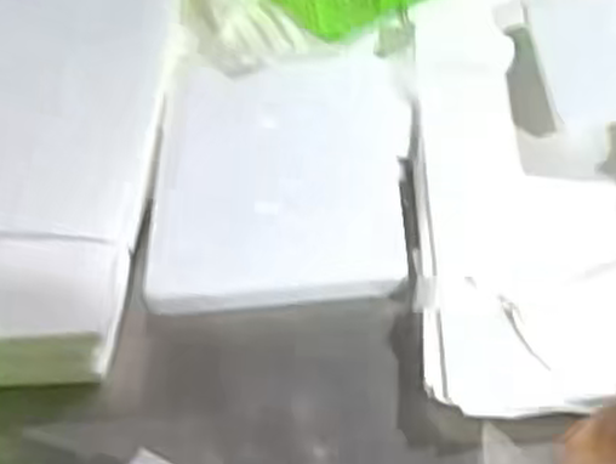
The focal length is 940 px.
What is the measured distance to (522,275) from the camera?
0.778 meters

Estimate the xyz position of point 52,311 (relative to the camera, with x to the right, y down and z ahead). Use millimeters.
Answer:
(-207, 64, 790)

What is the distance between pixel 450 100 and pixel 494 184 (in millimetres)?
123

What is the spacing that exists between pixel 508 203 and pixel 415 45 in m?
0.244

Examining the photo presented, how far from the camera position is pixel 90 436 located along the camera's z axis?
765mm

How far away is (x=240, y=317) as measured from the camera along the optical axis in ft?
2.734

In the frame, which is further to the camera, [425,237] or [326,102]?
[326,102]

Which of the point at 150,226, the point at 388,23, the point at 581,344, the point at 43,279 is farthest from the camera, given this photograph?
the point at 388,23

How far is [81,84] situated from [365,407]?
501 millimetres

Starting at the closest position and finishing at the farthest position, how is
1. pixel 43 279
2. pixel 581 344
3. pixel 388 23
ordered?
pixel 581 344
pixel 43 279
pixel 388 23

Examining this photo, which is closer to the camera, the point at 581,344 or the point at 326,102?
the point at 581,344

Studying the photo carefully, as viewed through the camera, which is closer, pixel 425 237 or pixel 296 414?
pixel 296 414

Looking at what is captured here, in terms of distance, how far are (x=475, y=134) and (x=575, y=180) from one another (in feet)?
0.379

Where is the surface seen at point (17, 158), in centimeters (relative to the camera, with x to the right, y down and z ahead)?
(-28.8, -7.4, 95.6)

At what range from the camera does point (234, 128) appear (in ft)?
3.140

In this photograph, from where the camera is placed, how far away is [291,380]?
2.520 feet

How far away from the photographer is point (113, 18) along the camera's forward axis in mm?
1088

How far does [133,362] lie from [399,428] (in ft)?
0.816

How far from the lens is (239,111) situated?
3.188 ft

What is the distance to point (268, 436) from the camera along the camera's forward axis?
746mm

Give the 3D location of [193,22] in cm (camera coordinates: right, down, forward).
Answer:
(-13.3, -24.3, 108.9)

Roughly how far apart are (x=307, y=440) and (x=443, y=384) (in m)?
0.114

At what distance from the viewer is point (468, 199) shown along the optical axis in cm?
86.6
